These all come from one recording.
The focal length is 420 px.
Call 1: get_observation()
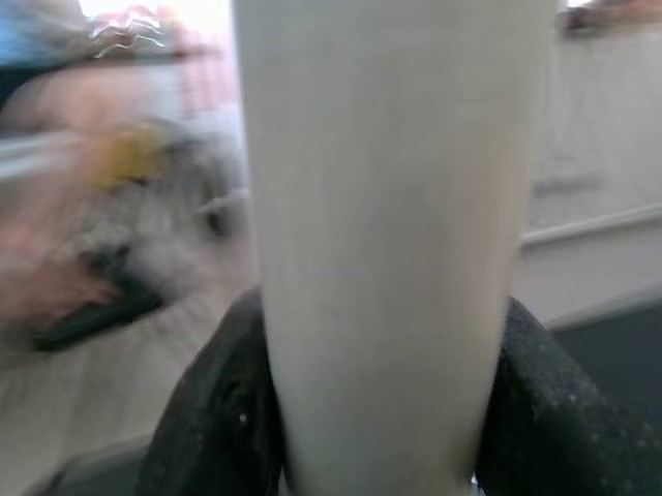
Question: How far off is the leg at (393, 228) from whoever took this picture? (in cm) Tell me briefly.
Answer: 5.1 centimeters, roughly.

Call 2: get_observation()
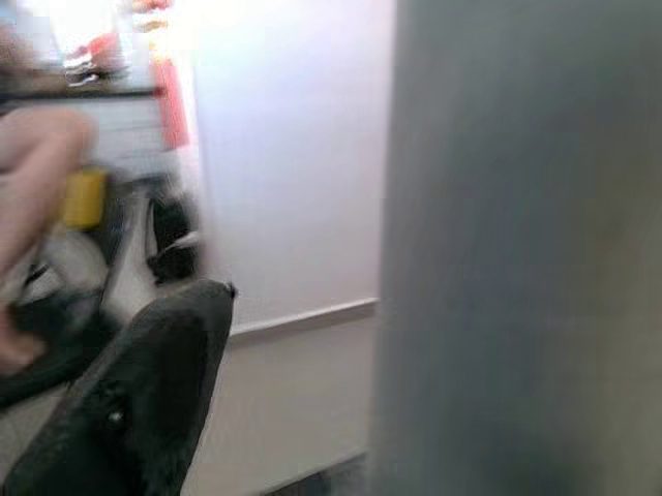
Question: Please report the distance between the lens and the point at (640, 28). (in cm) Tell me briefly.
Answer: Looks like 11.4 centimeters.

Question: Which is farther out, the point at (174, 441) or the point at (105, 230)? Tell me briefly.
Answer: The point at (105, 230), by depth.

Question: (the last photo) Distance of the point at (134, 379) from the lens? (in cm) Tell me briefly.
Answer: 6.4 centimeters.

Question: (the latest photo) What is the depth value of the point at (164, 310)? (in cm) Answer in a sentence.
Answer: It's 7.5 centimeters away.

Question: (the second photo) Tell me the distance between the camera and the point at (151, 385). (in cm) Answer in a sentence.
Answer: The point at (151, 385) sits about 6.6 centimeters away.

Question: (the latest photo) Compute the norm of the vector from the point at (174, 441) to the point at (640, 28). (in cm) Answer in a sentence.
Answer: That's roughly 15.2 centimeters.

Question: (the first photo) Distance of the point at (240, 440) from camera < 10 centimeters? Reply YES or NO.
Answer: YES

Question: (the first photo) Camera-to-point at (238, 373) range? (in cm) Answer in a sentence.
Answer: I'd say 6.1 centimeters.

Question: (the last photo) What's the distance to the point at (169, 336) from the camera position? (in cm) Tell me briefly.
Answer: Around 7.2 centimeters.

